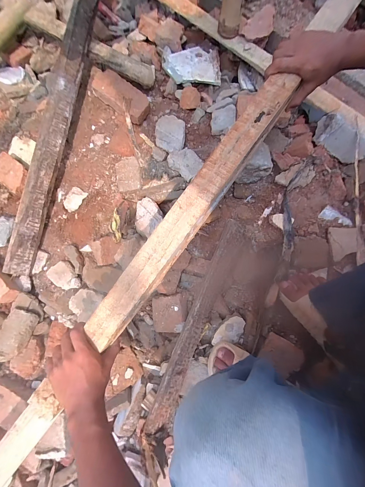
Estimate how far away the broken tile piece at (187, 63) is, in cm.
74.2
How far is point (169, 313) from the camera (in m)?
0.57
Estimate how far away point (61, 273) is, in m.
0.62
